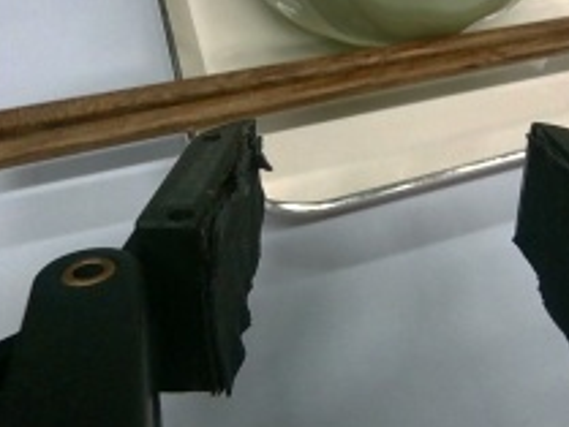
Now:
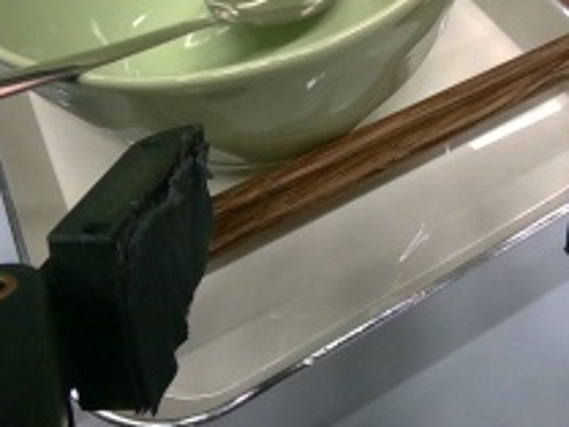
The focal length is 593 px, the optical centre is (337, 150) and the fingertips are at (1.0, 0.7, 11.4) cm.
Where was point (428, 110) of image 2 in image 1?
[523, 32]
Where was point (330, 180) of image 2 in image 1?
[437, 63]
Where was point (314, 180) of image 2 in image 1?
[424, 60]
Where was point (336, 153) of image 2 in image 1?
[442, 46]
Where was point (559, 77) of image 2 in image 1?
out of view
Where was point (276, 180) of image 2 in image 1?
[393, 54]
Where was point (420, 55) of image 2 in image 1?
out of view
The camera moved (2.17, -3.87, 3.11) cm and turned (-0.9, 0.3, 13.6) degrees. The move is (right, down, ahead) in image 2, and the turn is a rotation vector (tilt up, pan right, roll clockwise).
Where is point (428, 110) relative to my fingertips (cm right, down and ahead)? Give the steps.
Same point in image 1: (523, 32)
Lens distortion: small
With the camera's turn undone = (523, 32) rotated by (0.9, -0.3, -13.6) degrees = (486, -18)
Parallax in y = -18 - 110 = -128 px
Pixels from centre = -18 - 150 = -168 px
Depth = (focal length * move down - pixels from centre * move ahead) / parallax = (593 * (-3.87) - (-168) * 3.11) / (-128) = (-2294.91 - (-522.48)) / (-128) = -1772.43 / (-128) = 13.8 cm
Right of the camera = (x - centre x) * depth / focal length = (428 - 337) * 13.8 / 593 = 2.1 cm
Down from the camera = (y - centre y) * depth / focal length = (110 - 150) * 13.8 / 593 = -0.9 cm
From the fingertips = (right, down, depth) - fingertips = (2.1, -0.9, 13.8) - (1.0, 0.7, 11.4) = (1.1, -1.6, 2.4) cm
If I closed now, would that point be between the fingertips? no
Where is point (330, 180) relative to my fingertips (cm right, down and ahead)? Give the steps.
Same point in image 1: (437, 63)
Lens distortion: small
With the camera's turn undone = (437, 63) rotated by (0.9, -0.3, -13.6) degrees = (410, 33)
Parallax in y = 33 - 180 = -147 px
Pixels from centre = 33 - 150 = -117 px
Depth = (focal length * move down - pixels from centre * move ahead) / parallax = (593 * (-3.87) - (-117) * 3.11) / (-147) = (-2294.91 - (-363.87)) / (-147) = -1931.04 / (-147) = 13.1 cm
Right of the camera = (x - centre x) * depth / focal length = (330 - 337) * 13.1 / 593 = -0.2 cm
Down from the camera = (y - centre y) * depth / focal length = (180 - 150) * 13.1 / 593 = 0.7 cm
From the fingertips = (right, down, depth) - fingertips = (-0.2, 0.7, 13.1) - (1.0, 0.7, 11.4) = (-1.2, 0.0, 1.7) cm
If I closed now, would that point be between the fingertips? no
